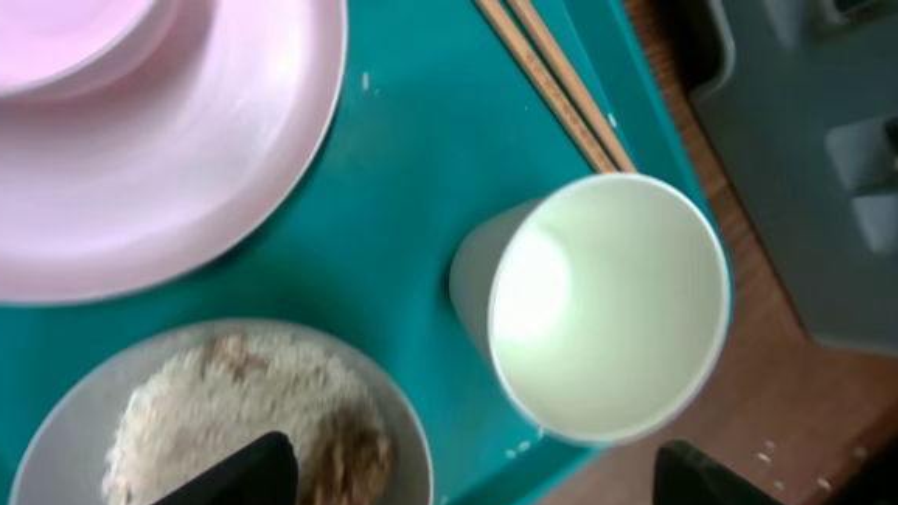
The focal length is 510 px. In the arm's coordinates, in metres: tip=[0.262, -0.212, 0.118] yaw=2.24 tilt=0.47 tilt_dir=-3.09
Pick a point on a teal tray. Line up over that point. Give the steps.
Teal tray: pixel (449, 146)
Going straight down, the gripper lands at: (392, 338)
Offset right in the image: about 0.023 m
Offset up in the image: about 0.080 m
Image right, in the arm's axes = (cos(yaw), sin(yaw)) = (cos(2.24), sin(2.24)) = (-0.620, 0.784)
Image up, in the arm's axes = (-sin(yaw), cos(yaw)) = (-0.784, -0.620)
Move = offset right * image right + offset up * image up = 0.023 * (-0.620, 0.784) + 0.080 * (-0.784, -0.620) = (-0.077, -0.032) m
New position = tip + move = (0.262, -0.212) + (-0.077, -0.032) = (0.185, -0.244) m
Length of the move = sqrt((-0.077)^2 + (-0.032)^2) = 0.083 m
Lined up before the move (within 0.02 m)? 0.083 >= 0.02, so no
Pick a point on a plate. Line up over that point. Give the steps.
Plate: pixel (139, 171)
Going straight down, the gripper lands at: (392, 338)
Offset right in the image: about -0.089 m
Offset up in the image: about 0.064 m
Image right, in the arm's axes = (cos(yaw), sin(yaw)) = (cos(2.24), sin(2.24)) = (-0.620, 0.784)
Image up, in the arm's axes = (-sin(yaw), cos(yaw)) = (-0.784, -0.620)
Move = offset right * image right + offset up * image up = -0.089 * (-0.620, 0.784) + 0.064 * (-0.784, -0.620) = (0.005, -0.109) m
New position = tip + move = (0.262, -0.212) + (0.005, -0.109) = (0.267, -0.321) m
Length of the move = sqrt(0.005^2 + (-0.109)^2) = 0.109 m
Lined up before the move (within 0.02 m)? 0.109 >= 0.02, so no
